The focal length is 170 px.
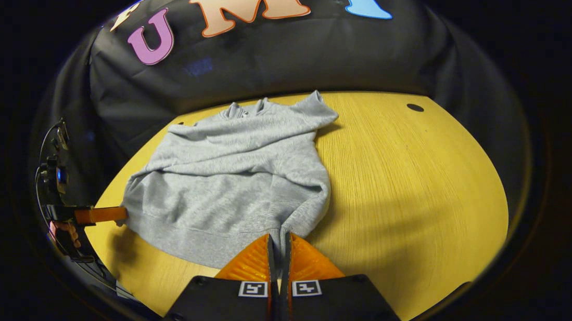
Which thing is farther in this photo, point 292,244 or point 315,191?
point 315,191

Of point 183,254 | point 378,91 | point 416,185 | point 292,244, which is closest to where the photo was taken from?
point 292,244

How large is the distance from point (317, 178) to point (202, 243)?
183 mm

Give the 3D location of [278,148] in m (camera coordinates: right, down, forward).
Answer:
(-0.013, -0.022, 0.278)

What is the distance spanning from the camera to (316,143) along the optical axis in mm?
308

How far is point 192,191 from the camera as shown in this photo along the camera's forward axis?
25.1 cm

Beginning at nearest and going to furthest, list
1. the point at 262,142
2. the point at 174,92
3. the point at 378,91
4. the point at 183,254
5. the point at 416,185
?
the point at 183,254 < the point at 416,185 < the point at 262,142 < the point at 378,91 < the point at 174,92

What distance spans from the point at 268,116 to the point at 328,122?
120 millimetres

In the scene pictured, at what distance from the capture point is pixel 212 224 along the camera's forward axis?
196 millimetres

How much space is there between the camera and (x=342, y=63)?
1.463 feet

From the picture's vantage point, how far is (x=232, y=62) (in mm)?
481

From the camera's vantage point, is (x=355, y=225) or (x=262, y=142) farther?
(x=262, y=142)

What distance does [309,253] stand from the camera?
0.10 metres

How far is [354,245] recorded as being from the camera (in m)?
0.15

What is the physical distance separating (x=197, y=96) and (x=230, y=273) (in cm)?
72.6

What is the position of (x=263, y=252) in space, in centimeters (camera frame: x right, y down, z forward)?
(-1.6, 7.7, 10.6)

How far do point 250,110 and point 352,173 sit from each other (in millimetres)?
368

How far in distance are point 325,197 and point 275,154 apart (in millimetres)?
122

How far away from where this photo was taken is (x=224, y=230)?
190 mm

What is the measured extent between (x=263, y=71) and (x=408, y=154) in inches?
20.55

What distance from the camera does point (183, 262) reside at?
0.15 m

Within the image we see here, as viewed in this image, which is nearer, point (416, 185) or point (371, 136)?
point (416, 185)

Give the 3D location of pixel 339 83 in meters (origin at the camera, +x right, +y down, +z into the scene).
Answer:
(0.187, -0.303, 0.500)
